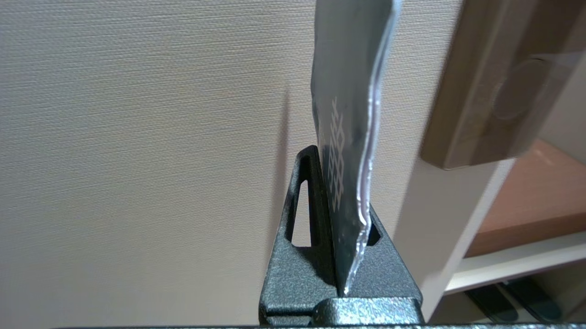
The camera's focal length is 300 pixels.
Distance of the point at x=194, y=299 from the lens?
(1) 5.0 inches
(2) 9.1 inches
(2) 9.1 inches
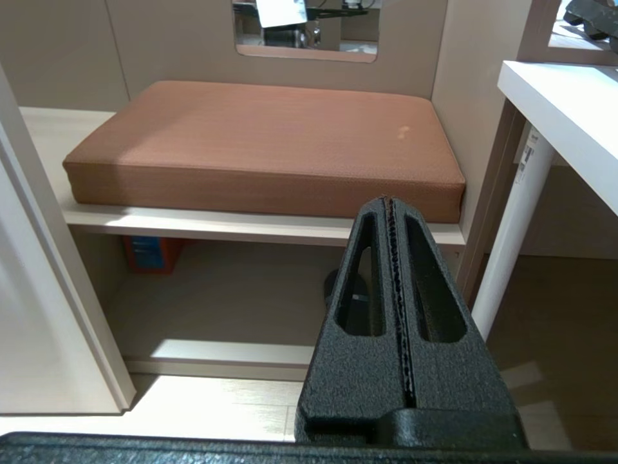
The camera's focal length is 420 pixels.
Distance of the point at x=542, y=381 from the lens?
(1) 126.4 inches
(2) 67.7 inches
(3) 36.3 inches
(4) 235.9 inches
(3) 36.3 inches
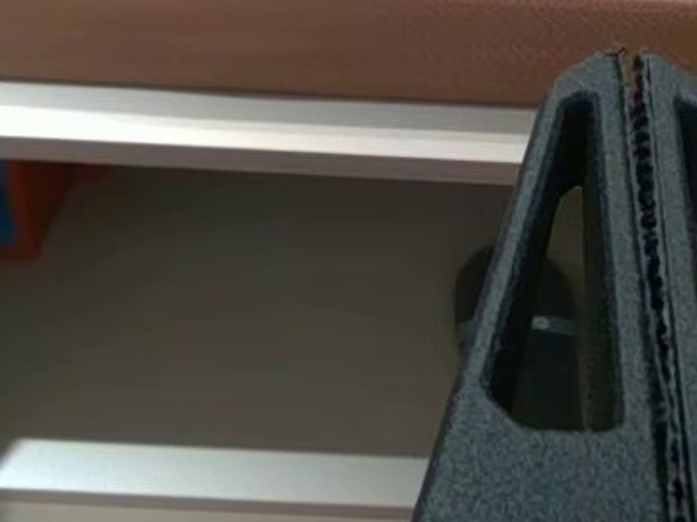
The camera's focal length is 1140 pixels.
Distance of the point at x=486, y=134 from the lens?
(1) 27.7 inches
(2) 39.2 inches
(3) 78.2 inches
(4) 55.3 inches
(1) 27.7 inches
